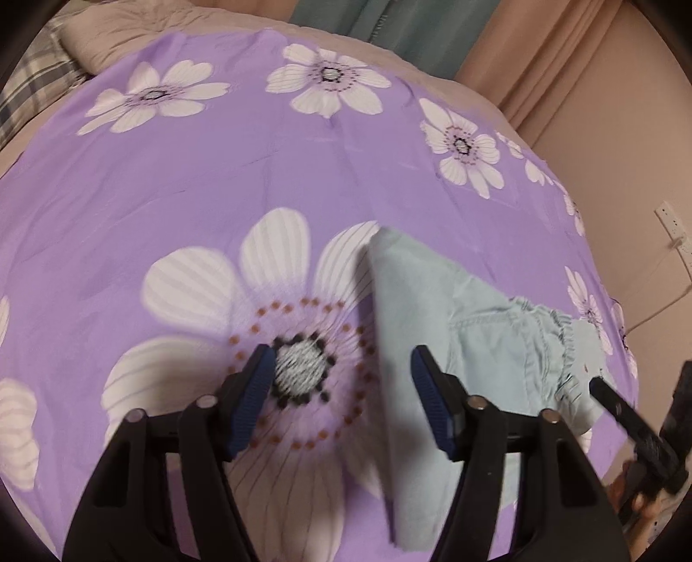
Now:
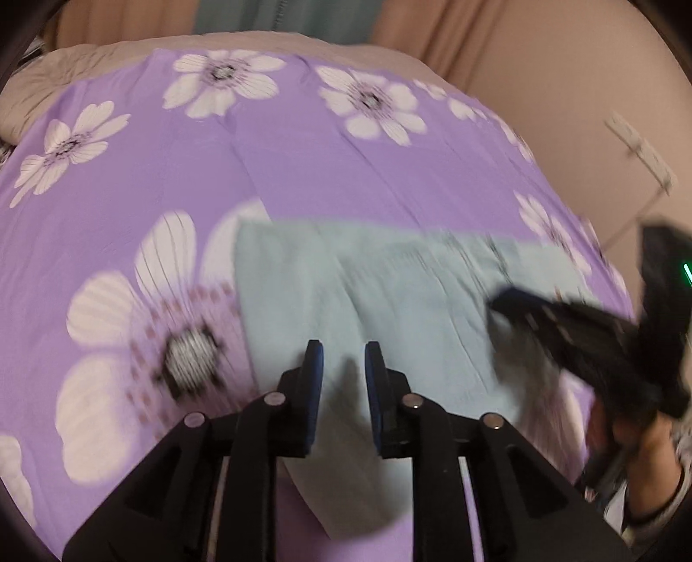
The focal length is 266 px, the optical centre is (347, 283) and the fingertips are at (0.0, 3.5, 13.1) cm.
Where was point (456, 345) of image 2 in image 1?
[525, 399]
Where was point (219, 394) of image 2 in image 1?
[322, 409]
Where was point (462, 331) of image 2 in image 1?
[530, 389]
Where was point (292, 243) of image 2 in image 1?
[424, 266]
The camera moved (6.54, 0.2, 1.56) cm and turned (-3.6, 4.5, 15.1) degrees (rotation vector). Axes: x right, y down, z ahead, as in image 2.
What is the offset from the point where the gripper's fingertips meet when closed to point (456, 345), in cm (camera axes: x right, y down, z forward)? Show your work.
Match in image 1: (525, 399)
Lens distortion: too large to triangulate
Estimated depth ≈ 16.3 cm
Right of the camera ≈ 7.3 cm
Down from the camera ≈ 4.2 cm
From the fingertips = (right, down, depth) − fingertips = (7.3, 4.2, 16.3) − (0.0, 3.5, 13.1) = (7.3, 0.7, 3.2) cm
Between the fingers? no
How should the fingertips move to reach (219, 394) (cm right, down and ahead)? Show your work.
Match in image 1: (322, 409)
Lens distortion: too large to triangulate
Estimated depth ≈ 12.7 cm
Right of the camera ≈ -7.2 cm
Down from the camera ≈ 6.3 cm
From the fingertips = (right, down, depth) − fingertips = (-7.2, 6.3, 12.7) − (0.0, 3.5, 13.1) = (-7.2, 2.8, -0.4) cm
Between the fingers? no
